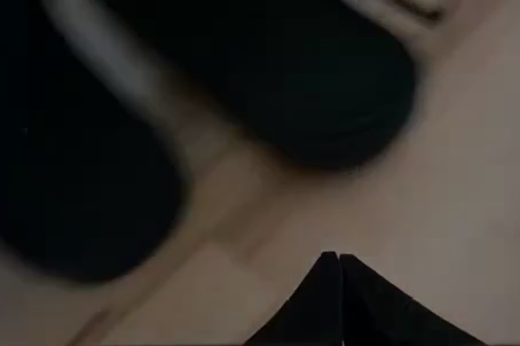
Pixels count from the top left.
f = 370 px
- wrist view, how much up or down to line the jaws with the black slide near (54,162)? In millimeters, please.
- 20 millimetres up.
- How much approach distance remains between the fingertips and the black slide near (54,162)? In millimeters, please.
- 61 millimetres.
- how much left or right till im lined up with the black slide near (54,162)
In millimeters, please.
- 120 millimetres to the left.
